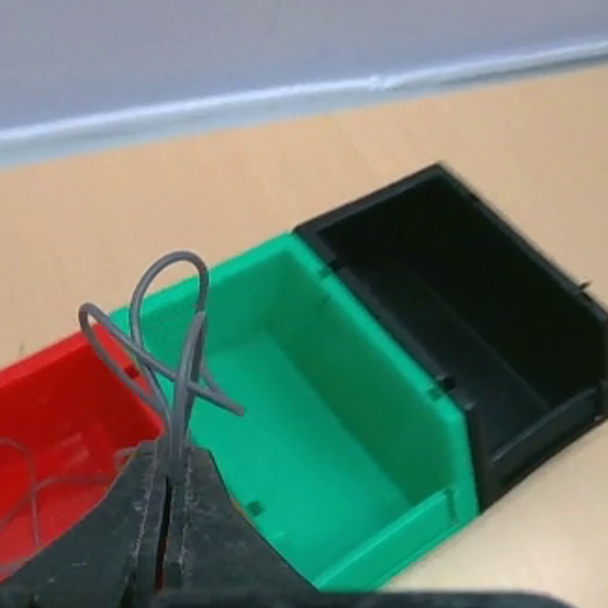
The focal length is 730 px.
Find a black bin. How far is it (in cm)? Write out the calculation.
Position in the image: (511, 338)
Edge pixels: (394, 185), (567, 443)
Size in pixels = √((567 − 394)² + (443 − 185)²) = 311 px
Physical size ≈ 18.1 cm
Distance from the camera = focal length × physical size / size in pixels = 730 × 18.1 / 311 = 42.5 cm
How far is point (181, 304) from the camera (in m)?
0.40
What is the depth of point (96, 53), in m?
0.52
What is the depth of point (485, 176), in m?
0.57
